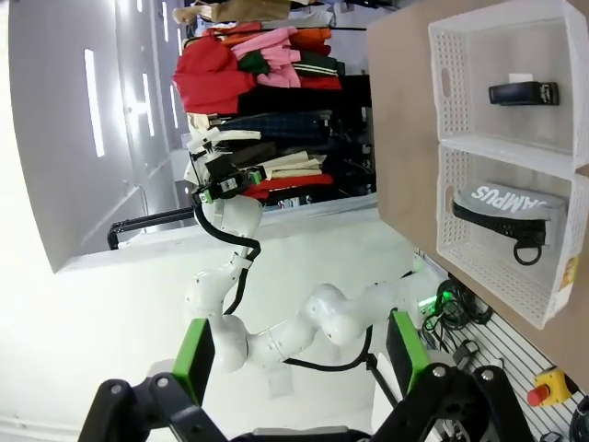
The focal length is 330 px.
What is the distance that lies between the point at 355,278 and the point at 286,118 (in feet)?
3.491

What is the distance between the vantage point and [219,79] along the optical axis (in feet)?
5.330

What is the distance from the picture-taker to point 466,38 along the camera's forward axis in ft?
1.539

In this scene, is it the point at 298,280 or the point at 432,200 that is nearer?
the point at 432,200

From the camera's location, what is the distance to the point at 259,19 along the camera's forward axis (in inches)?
111.38

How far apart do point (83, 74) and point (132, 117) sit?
1594 millimetres

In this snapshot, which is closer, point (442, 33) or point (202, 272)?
point (442, 33)

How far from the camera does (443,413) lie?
8.4cm

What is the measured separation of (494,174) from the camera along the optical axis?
0.504m

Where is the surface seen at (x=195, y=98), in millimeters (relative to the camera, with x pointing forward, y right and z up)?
(1707, -575, 724)

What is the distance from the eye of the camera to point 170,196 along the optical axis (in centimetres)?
572.3

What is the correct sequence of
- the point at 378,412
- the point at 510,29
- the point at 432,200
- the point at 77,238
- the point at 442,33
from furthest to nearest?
the point at 77,238 → the point at 378,412 → the point at 432,200 → the point at 442,33 → the point at 510,29

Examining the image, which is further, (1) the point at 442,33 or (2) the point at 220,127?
(2) the point at 220,127

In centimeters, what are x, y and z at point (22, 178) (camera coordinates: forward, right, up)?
(147.5, -163.5, 29.5)

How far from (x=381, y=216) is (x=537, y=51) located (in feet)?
2.315

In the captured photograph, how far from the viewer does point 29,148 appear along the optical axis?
5.206ft

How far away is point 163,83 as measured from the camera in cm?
557.5

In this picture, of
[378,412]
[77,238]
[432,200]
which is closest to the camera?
[432,200]

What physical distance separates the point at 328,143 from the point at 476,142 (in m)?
1.529

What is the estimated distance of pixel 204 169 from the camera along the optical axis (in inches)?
27.35

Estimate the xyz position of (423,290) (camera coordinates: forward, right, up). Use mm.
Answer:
(963, 383, -191)

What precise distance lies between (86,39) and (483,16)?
356.7 centimetres

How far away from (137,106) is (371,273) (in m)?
4.089
